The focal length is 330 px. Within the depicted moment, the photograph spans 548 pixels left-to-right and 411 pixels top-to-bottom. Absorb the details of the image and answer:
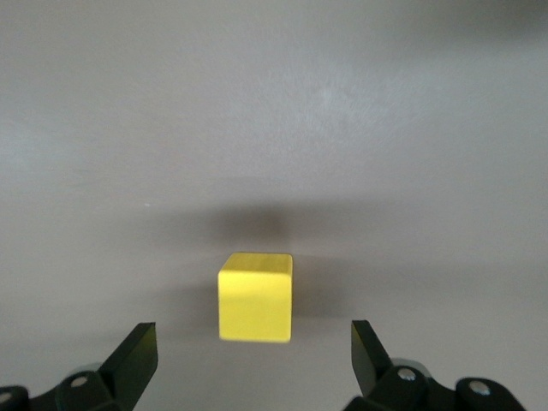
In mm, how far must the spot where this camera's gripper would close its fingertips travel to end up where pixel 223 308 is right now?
69

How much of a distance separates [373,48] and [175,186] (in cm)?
18.4

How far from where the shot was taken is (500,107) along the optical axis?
24.2 cm

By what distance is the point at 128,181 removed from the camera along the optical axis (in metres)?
0.268

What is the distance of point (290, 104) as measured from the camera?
9.91 inches

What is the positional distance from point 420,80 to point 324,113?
7.4 cm

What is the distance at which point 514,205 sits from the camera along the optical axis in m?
0.251

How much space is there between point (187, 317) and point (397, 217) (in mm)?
192

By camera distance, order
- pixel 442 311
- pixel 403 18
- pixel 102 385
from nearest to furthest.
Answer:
pixel 102 385 → pixel 403 18 → pixel 442 311

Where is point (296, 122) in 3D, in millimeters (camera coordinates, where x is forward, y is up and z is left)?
(253, 64, -16)

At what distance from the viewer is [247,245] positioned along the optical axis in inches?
10.61

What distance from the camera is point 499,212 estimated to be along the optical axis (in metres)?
0.252

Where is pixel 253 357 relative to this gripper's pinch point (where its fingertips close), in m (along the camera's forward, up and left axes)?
(0.119, -0.069, 0.009)

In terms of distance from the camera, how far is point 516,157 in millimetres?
246

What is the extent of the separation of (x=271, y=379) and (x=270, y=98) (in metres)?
0.234

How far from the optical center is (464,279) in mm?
261

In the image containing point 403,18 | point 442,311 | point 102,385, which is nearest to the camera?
point 102,385

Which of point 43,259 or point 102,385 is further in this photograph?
point 43,259

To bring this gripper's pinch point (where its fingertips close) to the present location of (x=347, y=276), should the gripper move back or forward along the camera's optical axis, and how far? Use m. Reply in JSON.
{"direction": "forward", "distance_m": 0.104}

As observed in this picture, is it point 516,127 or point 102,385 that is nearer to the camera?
point 102,385

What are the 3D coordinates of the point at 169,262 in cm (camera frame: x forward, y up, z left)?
(27.5, -4.6, 8.8)

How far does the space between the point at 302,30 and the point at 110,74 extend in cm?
15.2

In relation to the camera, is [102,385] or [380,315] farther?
[380,315]

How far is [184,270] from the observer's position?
276 mm

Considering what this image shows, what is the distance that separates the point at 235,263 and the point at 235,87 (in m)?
0.133

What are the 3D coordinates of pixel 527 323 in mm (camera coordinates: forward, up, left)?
(263, -93, -202)

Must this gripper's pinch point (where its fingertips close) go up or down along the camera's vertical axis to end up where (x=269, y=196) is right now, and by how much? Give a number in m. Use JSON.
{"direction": "up", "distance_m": 0.068}
